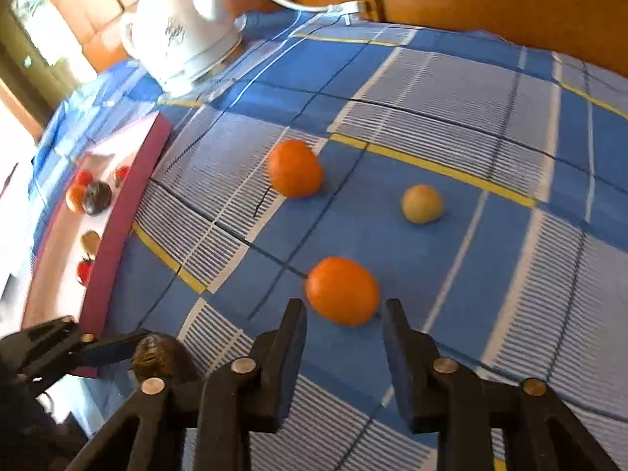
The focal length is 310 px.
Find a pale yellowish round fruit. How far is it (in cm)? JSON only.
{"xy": [423, 205], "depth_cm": 17.8}
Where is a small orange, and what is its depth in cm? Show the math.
Position in the image: (343, 292)
Edges: (328, 319), (357, 263)
Size in pixels = sqrt((357 - 328)**2 + (319 - 263)**2) = 63 px
Real size ~ 3.3 cm
Depth = focal length * real size / size in pixels = 310 * 3.3 / 63 = 16.2 cm
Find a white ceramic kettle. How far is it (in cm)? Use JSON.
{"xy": [180, 30], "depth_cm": 29.4}
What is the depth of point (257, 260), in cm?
20.0
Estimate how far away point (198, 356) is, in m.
0.169
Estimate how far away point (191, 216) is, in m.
0.234
